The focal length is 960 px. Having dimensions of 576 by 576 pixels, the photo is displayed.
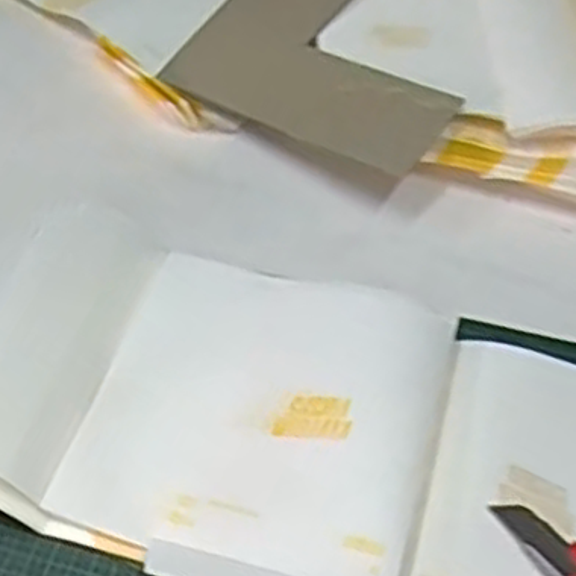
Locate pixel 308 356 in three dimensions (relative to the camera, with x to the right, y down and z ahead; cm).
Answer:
(1.0, 3.6, 50.8)

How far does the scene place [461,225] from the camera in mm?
638

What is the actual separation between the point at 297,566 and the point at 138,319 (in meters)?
0.162

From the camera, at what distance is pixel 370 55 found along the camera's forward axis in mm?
668

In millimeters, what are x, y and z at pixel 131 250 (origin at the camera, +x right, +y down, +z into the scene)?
(-90, -21, 549)

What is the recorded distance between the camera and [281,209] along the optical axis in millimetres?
630

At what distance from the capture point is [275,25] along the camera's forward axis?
0.692 m

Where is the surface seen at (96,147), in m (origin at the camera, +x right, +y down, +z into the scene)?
(-0.133, -0.097, 0.660)

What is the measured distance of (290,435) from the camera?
47.8 cm

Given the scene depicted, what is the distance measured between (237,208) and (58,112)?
0.527 feet

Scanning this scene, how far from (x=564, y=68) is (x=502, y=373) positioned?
24.2 centimetres

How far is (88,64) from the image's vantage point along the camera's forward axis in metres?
0.710

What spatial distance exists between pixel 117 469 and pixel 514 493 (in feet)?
0.638

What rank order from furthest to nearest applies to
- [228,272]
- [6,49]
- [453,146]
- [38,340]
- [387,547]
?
1. [6,49]
2. [453,146]
3. [228,272]
4. [38,340]
5. [387,547]

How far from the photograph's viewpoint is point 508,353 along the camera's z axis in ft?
1.775

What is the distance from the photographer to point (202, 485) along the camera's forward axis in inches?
18.20

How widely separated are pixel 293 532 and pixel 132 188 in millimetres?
280

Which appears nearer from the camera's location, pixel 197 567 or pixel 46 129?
pixel 197 567

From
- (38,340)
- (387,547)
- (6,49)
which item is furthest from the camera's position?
(6,49)

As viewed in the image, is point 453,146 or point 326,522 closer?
point 326,522

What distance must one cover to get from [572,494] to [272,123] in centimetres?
32.1

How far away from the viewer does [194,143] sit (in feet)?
2.176
